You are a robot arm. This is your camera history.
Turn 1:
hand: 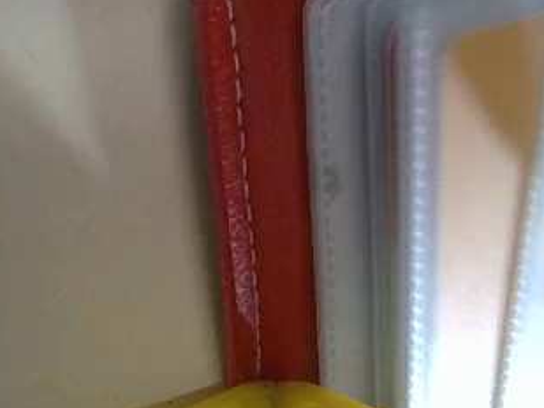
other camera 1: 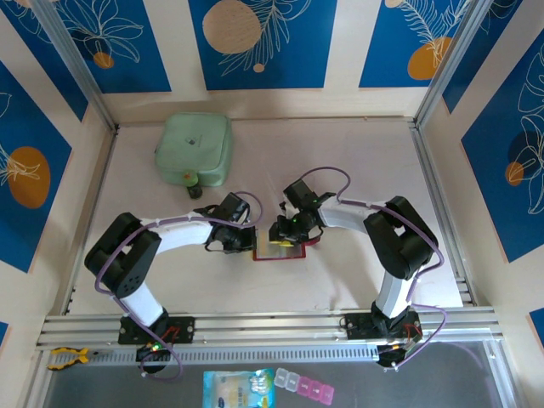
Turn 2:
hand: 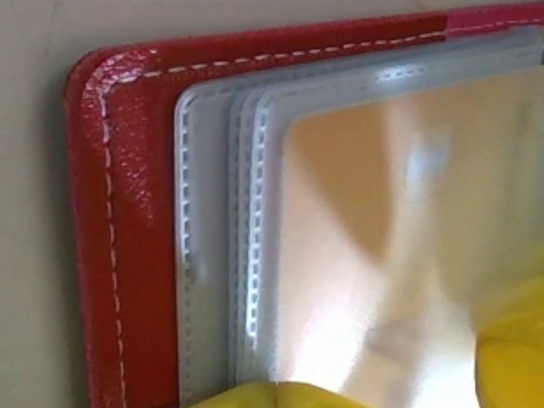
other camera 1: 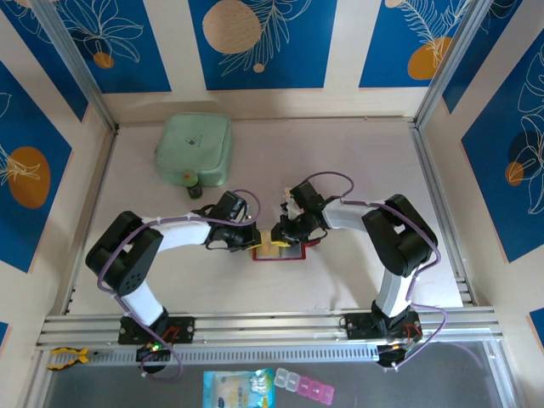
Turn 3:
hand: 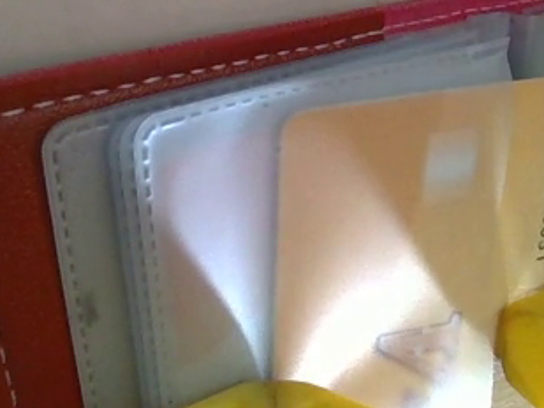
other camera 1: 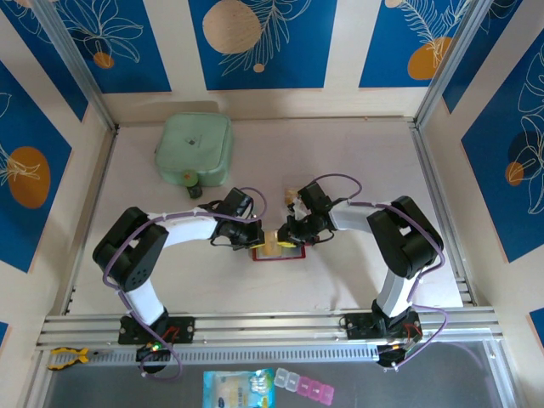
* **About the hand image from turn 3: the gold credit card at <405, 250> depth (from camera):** 10 centimeters
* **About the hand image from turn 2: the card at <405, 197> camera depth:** 10 centimeters
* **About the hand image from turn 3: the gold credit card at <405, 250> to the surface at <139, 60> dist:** 5 centimeters
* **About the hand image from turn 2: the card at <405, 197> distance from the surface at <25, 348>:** 5 centimeters
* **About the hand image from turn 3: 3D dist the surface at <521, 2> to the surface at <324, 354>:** 6 centimeters
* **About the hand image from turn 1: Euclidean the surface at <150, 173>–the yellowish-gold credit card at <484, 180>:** 5 centimeters
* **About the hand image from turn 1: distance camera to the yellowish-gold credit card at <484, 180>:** 9 centimeters
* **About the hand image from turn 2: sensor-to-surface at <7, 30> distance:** 7 centimeters
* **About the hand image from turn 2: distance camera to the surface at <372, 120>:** 9 centimeters
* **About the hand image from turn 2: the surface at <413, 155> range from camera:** 10 centimeters
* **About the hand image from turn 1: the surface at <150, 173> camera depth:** 8 centimeters
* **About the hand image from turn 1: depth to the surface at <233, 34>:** 7 centimeters
